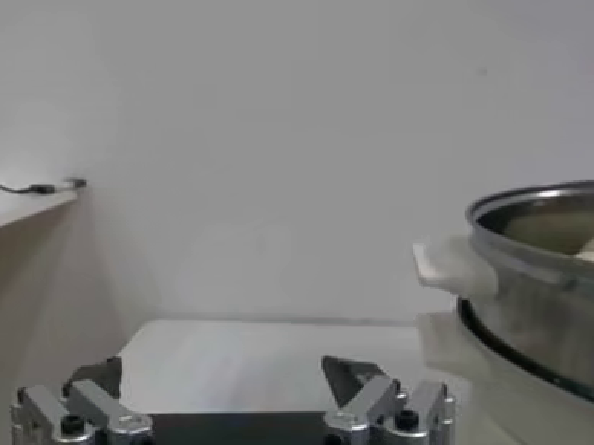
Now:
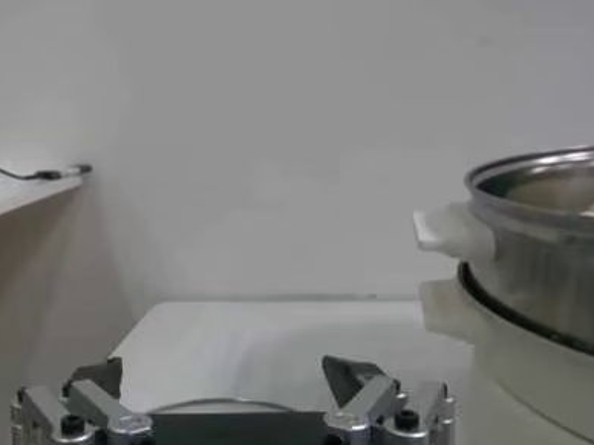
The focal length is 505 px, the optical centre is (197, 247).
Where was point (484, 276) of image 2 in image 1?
[485, 312]
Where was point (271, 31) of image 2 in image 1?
[271, 52]
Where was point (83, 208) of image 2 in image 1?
[77, 222]
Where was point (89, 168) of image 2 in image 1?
[83, 183]
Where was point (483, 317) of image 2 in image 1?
[482, 354]
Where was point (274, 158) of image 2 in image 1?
[271, 178]
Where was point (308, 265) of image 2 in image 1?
[302, 286]
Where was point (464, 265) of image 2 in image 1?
[464, 301]
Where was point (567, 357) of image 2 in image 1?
[569, 402]
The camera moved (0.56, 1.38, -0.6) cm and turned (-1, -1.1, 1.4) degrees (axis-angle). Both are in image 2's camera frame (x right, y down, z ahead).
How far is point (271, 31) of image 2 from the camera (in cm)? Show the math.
Match in image 1: (271, 52)
Lens distortion: small
With the camera's turn undone = (271, 52) rotated by (1, 1.1, -1.4) degrees = (277, 39)
Disparity in y = 39 - 31 = 8 px, too small to triangulate
Depth ≈ 64.8 cm
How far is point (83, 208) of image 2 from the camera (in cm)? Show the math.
Match in image 1: (77, 222)
Lens distortion: small
With the camera's turn undone = (77, 222) rotated by (1, 1.1, -1.4) degrees = (86, 216)
Disparity in y = 216 - 208 = 8 px, too small to triangulate
Depth ≈ 80.3 cm
